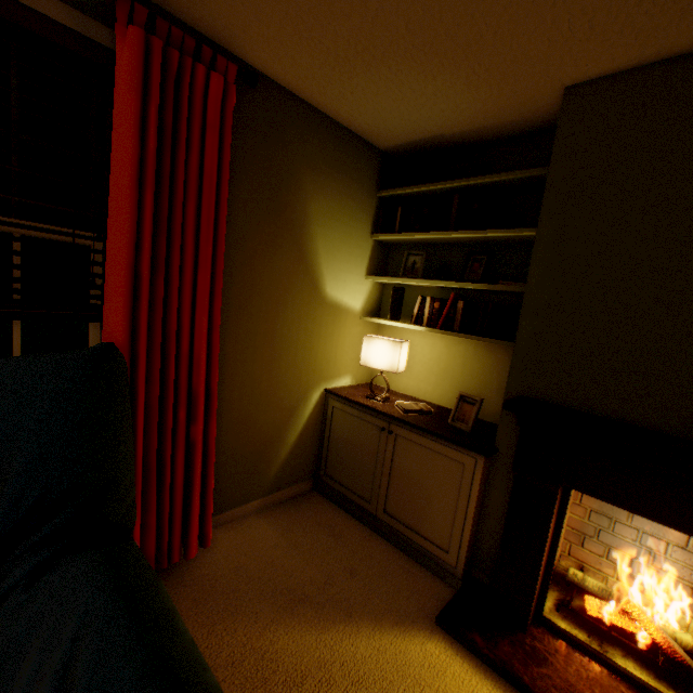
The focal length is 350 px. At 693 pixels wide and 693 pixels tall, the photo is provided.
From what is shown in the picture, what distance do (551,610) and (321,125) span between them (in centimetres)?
288

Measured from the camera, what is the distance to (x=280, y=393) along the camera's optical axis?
2.23 metres

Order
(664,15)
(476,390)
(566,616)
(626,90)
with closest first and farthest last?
(664,15) < (626,90) < (566,616) < (476,390)

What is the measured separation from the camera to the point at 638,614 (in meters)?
1.52

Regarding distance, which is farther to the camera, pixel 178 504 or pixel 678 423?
pixel 178 504

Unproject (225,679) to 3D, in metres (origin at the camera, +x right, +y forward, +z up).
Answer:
(-0.45, 1.28, -1.23)

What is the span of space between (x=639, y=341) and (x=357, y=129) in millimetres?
1932

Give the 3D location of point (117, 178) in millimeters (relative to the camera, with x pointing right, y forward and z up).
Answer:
(-852, 1289, 626)

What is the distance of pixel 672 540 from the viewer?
163cm

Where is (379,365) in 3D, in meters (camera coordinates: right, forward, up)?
(0.22, 2.31, -0.13)

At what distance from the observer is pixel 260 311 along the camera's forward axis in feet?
6.57

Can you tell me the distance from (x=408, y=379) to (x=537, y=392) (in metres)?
1.07

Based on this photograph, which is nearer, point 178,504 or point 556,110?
point 178,504

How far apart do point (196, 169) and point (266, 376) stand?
3.78 feet

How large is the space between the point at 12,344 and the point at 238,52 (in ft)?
24.8

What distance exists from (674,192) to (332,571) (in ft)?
7.51

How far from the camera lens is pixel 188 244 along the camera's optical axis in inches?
58.0

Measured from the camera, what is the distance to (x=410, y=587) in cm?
181

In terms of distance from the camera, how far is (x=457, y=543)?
184cm

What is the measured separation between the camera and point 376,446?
2213 millimetres

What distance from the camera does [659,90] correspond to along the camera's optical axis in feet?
4.44

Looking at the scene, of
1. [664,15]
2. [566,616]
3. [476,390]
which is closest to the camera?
[664,15]

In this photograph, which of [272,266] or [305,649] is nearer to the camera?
[305,649]
